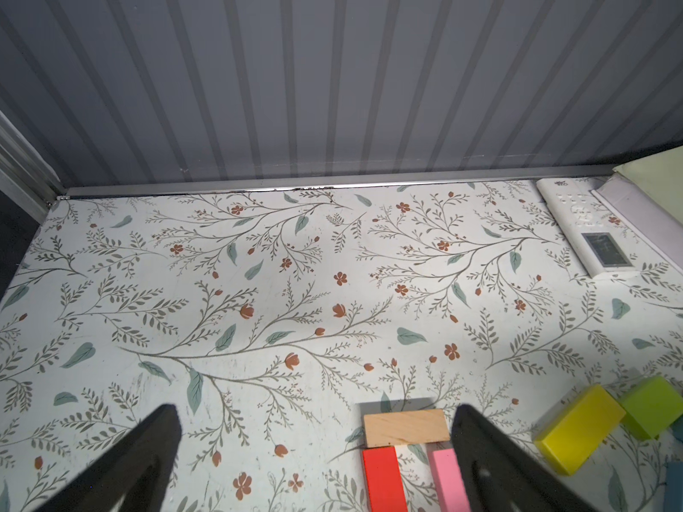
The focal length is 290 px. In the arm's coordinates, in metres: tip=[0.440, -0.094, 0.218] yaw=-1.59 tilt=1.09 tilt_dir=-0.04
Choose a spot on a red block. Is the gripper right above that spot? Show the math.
Red block: at (384, 484)
Going straight down, the gripper lands at: (306, 454)
Gap right in the image ≈ 0.064 m
Gap up in the image ≈ -0.020 m
Image right, in the arm's axes = (cos(yaw), sin(yaw)) = (cos(-1.59), sin(-1.59)) = (-0.019, -1.000)
Image up, in the arm's axes = (-sin(yaw), cos(yaw)) = (1.000, -0.019)
Move = gap right × image right + gap up × image up = 0.064 × (-0.019, -1.000) + (-0.020) × (1.000, -0.019) = (-0.021, -0.064) m
Target = tip + move = (0.440, -0.094) + (-0.021, -0.064) = (0.419, -0.158) m
Length of the move = √((-0.021)² + (-0.064)²) = 0.067 m
Lined up (within 0.02 m)? 0.067 ≥ 0.02, so no
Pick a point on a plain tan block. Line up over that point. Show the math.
Plain tan block: at (413, 427)
Going straight down, the gripper lands at: (306, 454)
Gap right in the image ≈ 0.096 m
Gap up in the image ≈ 0.018 m
Image right, in the arm's axes = (cos(yaw), sin(yaw)) = (cos(-1.59), sin(-1.59)) = (-0.019, -1.000)
Image up, in the arm's axes = (-sin(yaw), cos(yaw)) = (1.000, -0.019)
Move = gap right × image right + gap up × image up = 0.096 × (-0.019, -1.000) + 0.018 × (1.000, -0.019) = (0.016, -0.096) m
Target = tip + move = (0.440, -0.094) + (0.016, -0.096) = (0.456, -0.190) m
Length of the move = √(0.016² + (-0.096)²) = 0.097 m
Lined up before the move (within 0.02 m)? 0.097 ≥ 0.02, so no
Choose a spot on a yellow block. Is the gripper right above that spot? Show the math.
Yellow block: at (575, 434)
Going straight down, the gripper lands at: (306, 454)
Gap right in the image ≈ 0.242 m
Gap up in the image ≈ 0.013 m
Image right, in the arm's axes = (cos(yaw), sin(yaw)) = (cos(-1.59), sin(-1.59)) = (-0.019, -1.000)
Image up, in the arm's axes = (-sin(yaw), cos(yaw)) = (1.000, -0.019)
Move = gap right × image right + gap up × image up = 0.242 × (-0.019, -1.000) + 0.013 × (1.000, -0.019) = (0.008, -0.242) m
Target = tip + move = (0.440, -0.094) + (0.008, -0.242) = (0.448, -0.336) m
Length of the move = √(0.008² + (-0.242)²) = 0.242 m
Lined up (within 0.02 m)? 0.242 ≥ 0.02, so no
